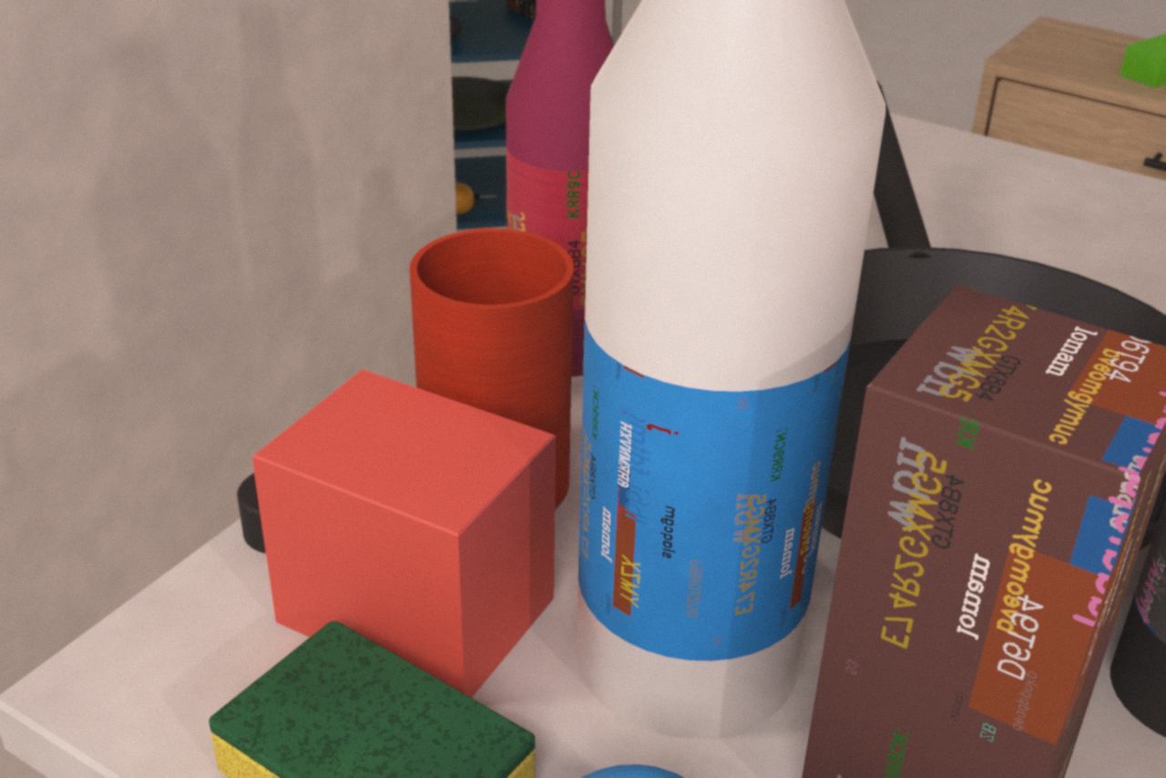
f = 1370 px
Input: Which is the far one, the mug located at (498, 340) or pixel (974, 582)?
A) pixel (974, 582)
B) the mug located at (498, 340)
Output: B
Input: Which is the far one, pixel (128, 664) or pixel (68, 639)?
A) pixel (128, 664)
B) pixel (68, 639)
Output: B
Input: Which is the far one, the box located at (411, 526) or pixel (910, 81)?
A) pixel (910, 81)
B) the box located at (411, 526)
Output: A
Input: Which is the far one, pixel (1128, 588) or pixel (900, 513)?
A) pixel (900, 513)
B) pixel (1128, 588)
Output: B
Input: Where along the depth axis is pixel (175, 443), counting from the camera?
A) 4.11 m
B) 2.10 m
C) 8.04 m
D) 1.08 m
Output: D
